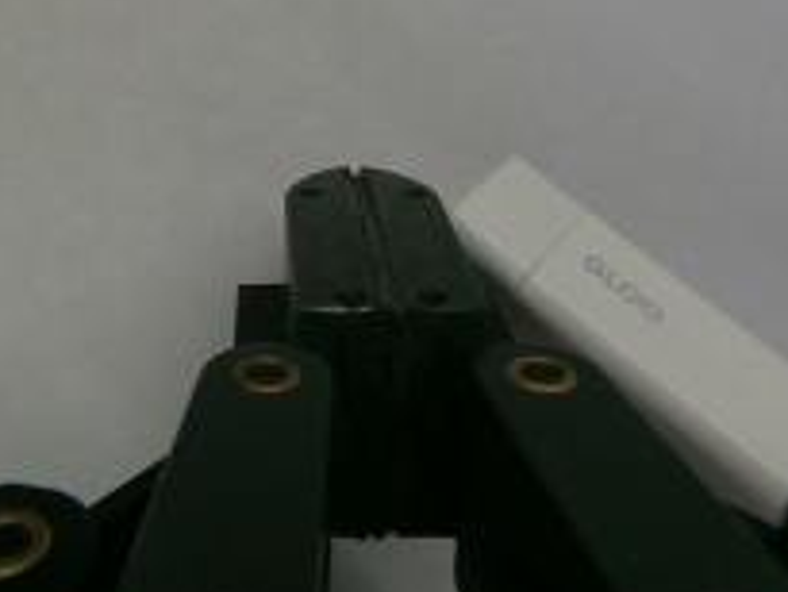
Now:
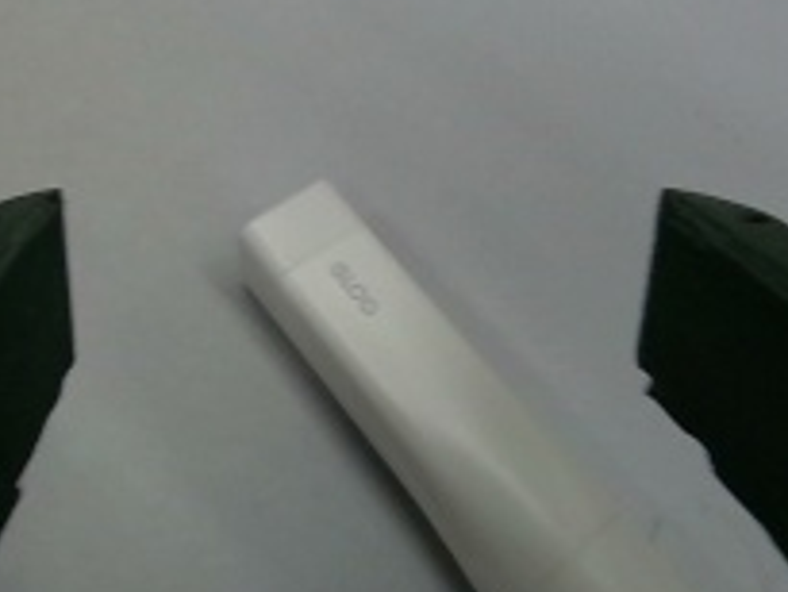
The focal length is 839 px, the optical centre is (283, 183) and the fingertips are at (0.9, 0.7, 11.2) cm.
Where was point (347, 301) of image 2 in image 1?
[624, 304]
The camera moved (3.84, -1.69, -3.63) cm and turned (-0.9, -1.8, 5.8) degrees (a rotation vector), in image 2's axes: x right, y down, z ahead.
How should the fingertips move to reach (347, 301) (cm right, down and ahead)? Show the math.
In image 1: (624, 304)
Lens distortion: small
Corrected for the turn = (624, 304) rotated by (0.9, 1.8, -5.8) degrees = (664, 255)
Shift in x = 664 - 347 = 317 px
Pixels from centre = 664 - 283 = 381 px
Depth = (focal length * move right - pixels from centre * move ahead) / shift = (839 * 3.84 - 381 * (-3.63)) / 317 = (3221.76 - (-1383.03)) / 317 = 4604.79 / 317 = 14.5 cm
Right of the camera = (x - centre x) * depth / focal length = (347 - 283) * 14.5 / 839 = 1.1 cm
Down from the camera = (y - centre y) * depth / focal length = (301 - 183) * 14.5 / 839 = 2.0 cm
Offset = (right, down, depth) - fingertips = (1.1, 2.0, 14.5) - (0.9, 0.7, 11.2) = (0.2, 1.3, 3.3) cm
Between the fingers? no
